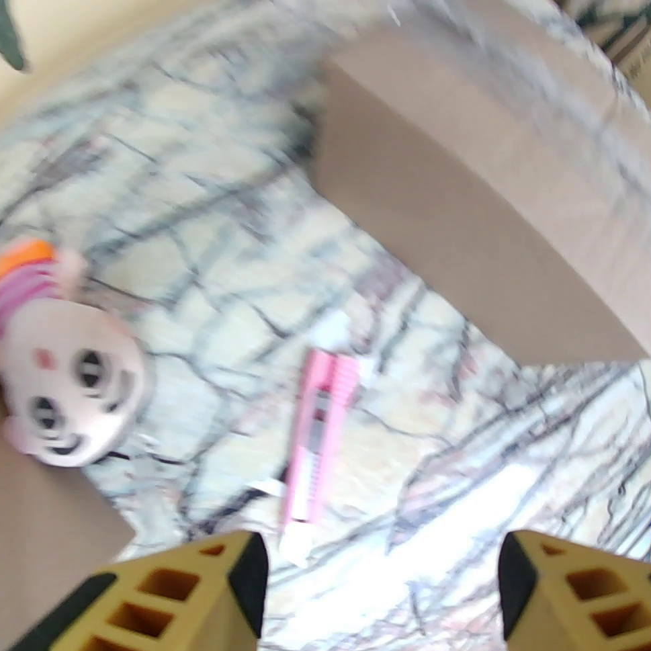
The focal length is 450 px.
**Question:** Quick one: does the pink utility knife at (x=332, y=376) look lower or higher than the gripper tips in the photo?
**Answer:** Higher.

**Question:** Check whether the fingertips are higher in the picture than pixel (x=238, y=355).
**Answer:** No.

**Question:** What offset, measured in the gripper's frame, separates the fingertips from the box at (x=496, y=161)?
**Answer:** 6.3 cm right, 6.4 cm up, 14.4 cm forward.

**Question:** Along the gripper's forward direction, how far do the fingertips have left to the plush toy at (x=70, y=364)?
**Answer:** 12.0 cm.

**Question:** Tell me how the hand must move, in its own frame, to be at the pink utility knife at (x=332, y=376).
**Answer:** 2.3 cm left, 9.4 cm down, 21.3 cm forward.

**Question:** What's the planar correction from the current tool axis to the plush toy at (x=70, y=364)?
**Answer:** 16.7 cm left, 2.8 cm down.

